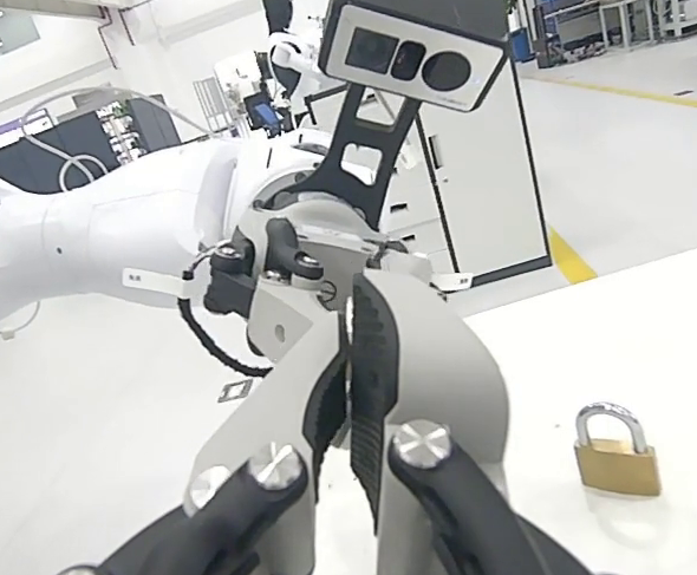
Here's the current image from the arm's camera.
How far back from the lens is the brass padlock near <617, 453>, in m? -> 0.336 meters.
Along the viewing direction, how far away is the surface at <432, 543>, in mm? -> 95 millimeters or so.
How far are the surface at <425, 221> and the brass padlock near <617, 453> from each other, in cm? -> Just about 205.7 centimeters.
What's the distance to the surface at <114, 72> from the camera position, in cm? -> Depth: 663.9 centimeters.
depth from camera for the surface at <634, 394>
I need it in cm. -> Roughly 41.8 centimeters.
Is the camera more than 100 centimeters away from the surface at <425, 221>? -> Yes
